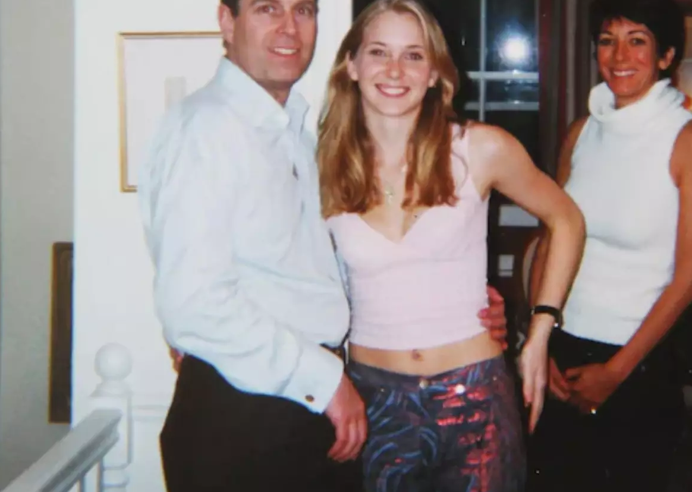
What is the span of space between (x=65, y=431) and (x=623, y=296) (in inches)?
64.5

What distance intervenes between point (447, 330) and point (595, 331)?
14.4 inches

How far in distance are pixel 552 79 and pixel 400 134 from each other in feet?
2.28

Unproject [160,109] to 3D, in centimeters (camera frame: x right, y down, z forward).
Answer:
(-34, -25, 154)

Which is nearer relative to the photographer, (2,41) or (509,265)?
(509,265)

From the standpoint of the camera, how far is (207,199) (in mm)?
1273

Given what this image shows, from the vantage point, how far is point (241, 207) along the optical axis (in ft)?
4.30

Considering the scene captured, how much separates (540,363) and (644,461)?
1.09ft

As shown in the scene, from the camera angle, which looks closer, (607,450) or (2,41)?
(607,450)

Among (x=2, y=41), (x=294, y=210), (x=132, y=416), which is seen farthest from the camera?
(x=2, y=41)

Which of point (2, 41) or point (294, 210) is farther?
point (2, 41)

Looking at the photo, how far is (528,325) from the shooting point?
1577 mm

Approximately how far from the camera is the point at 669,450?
158 centimetres

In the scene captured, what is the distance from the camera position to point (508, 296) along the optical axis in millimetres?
1533

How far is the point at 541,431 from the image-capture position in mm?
1568

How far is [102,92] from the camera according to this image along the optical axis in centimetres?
155

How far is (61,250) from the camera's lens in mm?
2337

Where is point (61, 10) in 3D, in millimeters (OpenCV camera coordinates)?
(-800, -663, 2342)

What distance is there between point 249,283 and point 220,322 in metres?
0.10

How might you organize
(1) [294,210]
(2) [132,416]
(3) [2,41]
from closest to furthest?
(1) [294,210] → (2) [132,416] → (3) [2,41]

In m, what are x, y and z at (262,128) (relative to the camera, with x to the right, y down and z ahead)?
(-0.14, -0.19, 1.35)

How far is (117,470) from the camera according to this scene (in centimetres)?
161

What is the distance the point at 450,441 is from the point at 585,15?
3.79ft
